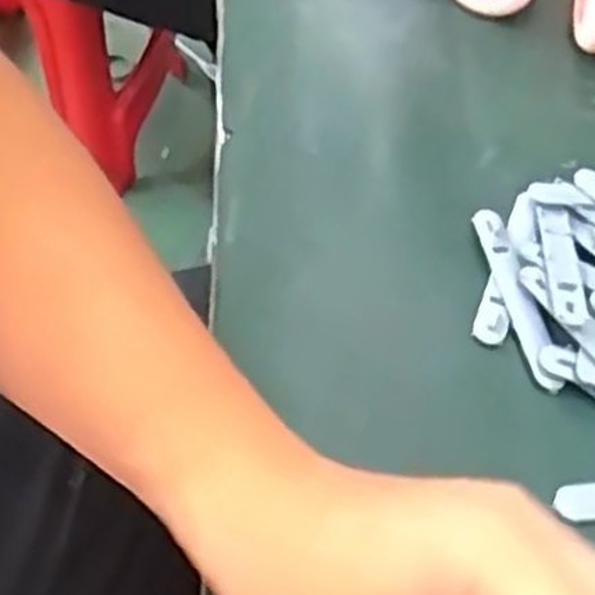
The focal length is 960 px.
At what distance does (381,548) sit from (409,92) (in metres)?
0.321

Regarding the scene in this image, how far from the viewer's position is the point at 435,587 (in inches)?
9.90

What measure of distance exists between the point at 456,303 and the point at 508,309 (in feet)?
0.077

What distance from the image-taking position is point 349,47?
553 millimetres

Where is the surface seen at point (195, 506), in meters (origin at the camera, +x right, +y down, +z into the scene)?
(-0.032, 0.065, 0.295)

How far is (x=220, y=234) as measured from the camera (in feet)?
1.491

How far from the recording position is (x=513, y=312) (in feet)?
1.428

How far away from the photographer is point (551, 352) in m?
0.418

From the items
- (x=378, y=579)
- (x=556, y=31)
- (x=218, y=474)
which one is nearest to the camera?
(x=378, y=579)

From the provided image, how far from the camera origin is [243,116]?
0.502 metres

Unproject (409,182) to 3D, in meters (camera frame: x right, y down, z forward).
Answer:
(0.056, -0.057, 0.484)

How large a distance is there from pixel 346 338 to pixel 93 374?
148 millimetres

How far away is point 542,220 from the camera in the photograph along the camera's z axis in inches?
18.36

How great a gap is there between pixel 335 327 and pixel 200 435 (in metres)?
0.149

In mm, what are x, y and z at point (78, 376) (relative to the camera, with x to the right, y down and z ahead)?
(-73, 26, 321)

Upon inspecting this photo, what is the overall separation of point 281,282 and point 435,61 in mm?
178

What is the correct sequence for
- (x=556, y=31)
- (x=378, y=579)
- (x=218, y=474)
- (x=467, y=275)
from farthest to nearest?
(x=556, y=31)
(x=467, y=275)
(x=218, y=474)
(x=378, y=579)

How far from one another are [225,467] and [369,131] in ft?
0.859

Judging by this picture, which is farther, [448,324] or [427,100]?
[427,100]

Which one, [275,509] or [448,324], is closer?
[275,509]

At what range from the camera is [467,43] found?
1.814ft

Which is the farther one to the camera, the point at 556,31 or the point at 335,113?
the point at 556,31

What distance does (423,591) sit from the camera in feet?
0.828
